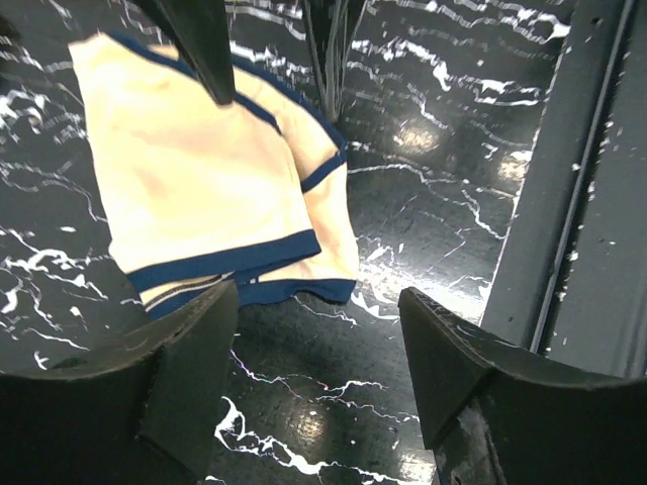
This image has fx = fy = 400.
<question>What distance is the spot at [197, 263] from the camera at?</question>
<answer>approximately 0.246 m</answer>
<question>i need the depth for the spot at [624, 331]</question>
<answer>approximately 0.245 m</answer>
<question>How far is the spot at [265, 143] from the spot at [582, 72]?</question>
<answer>approximately 0.239 m</answer>
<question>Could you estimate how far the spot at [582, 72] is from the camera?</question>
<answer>approximately 0.288 m</answer>
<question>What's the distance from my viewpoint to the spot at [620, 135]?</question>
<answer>approximately 0.271 m</answer>
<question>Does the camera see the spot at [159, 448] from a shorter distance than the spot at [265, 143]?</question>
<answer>yep</answer>
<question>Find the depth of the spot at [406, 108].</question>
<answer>approximately 0.285 m</answer>
